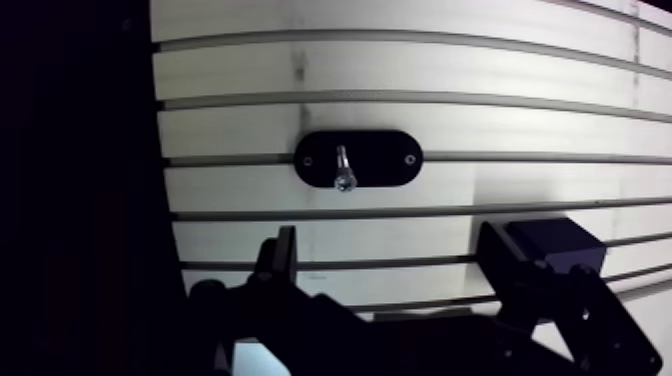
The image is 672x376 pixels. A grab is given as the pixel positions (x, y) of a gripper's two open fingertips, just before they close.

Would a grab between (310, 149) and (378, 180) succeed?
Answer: Yes

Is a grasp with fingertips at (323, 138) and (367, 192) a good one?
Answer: Yes

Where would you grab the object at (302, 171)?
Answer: [[391, 196], [406, 118]]

